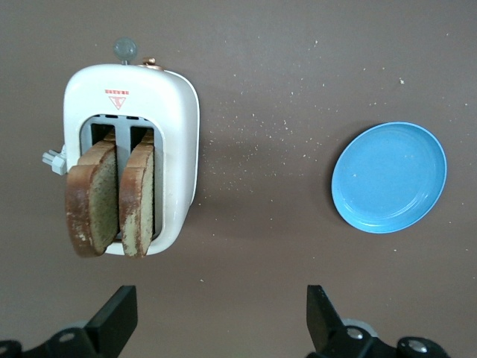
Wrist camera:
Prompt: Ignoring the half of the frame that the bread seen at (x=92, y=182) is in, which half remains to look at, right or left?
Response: Right

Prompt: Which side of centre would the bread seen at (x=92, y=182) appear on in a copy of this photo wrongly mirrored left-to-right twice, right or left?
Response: Left

